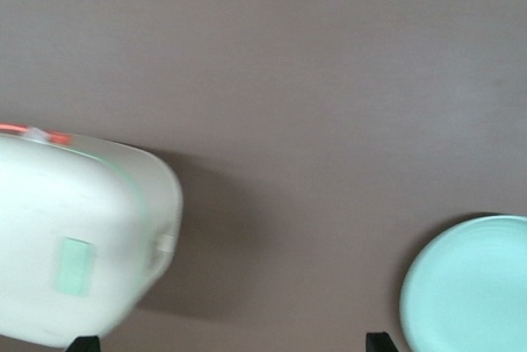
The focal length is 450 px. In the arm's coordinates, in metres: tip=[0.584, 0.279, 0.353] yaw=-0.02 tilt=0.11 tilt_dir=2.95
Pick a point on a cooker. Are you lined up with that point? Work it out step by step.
Cooker: pixel (42, 234)
Where the gripper would land: (295, 189)
Error right in the picture ≈ -0.183 m
Error up in the picture ≈ -0.009 m
Picture right, in the arm's axes = (cos(yaw), sin(yaw)) = (cos(-0.02), sin(-0.02)) = (1.000, -0.020)
Picture up, in the arm's axes = (-sin(yaw), cos(yaw)) = (0.020, 1.000)
Move = error right · picture right + error up · picture up = -0.183 · (1.000, -0.020) + (-0.009) · (0.020, 1.000) = (-0.183, -0.005) m
New position = tip + move = (0.584, 0.279) + (-0.183, -0.005) = (0.401, 0.274) m
Length of the move = √((-0.183)² + (-0.005)²) = 0.183 m
Lined up (within 0.02 m)? 0.183 ≥ 0.02, so no
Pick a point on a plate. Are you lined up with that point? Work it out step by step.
Plate: pixel (503, 303)
Where the gripper would land: (295, 189)
Error right in the picture ≈ 0.226 m
Error up in the picture ≈ -0.125 m
Picture right, in the arm's axes = (cos(yaw), sin(yaw)) = (cos(-0.02), sin(-0.02)) = (1.000, -0.020)
Picture up, in the arm's axes = (-sin(yaw), cos(yaw)) = (0.020, 1.000)
Move = error right · picture right + error up · picture up = 0.226 · (1.000, -0.020) + (-0.125) · (0.020, 1.000) = (0.224, -0.130) m
New position = tip + move = (0.584, 0.279) + (0.224, -0.130) = (0.808, 0.149) m
Length of the move = √(0.224² + (-0.130)²) = 0.259 m
Lined up (within 0.02 m)? 0.259 ≥ 0.02, so no
